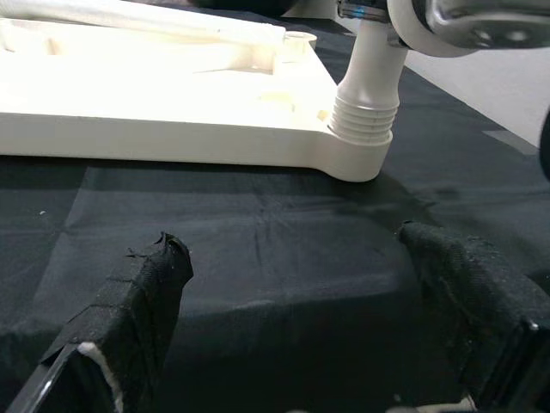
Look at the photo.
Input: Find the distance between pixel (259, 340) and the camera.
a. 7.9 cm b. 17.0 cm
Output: b
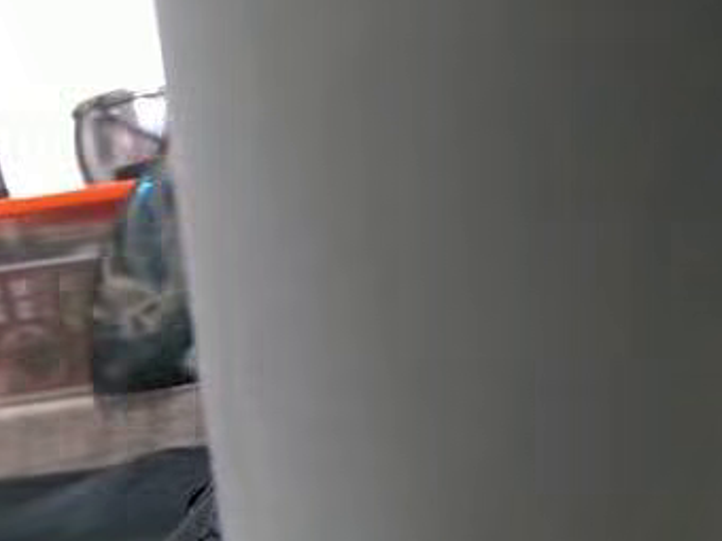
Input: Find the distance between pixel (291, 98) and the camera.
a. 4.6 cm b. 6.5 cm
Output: a
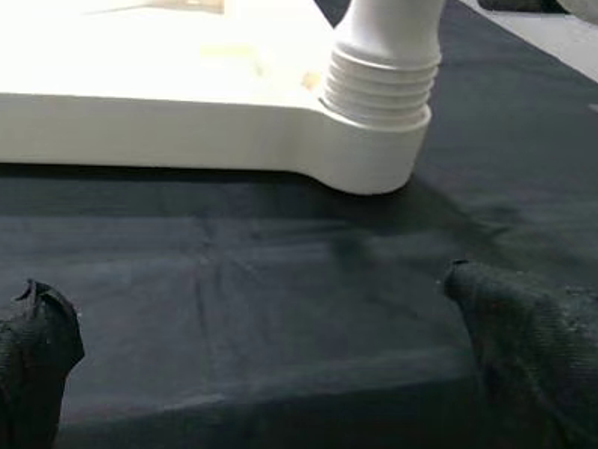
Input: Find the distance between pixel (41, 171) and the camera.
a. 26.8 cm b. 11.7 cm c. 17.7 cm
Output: a
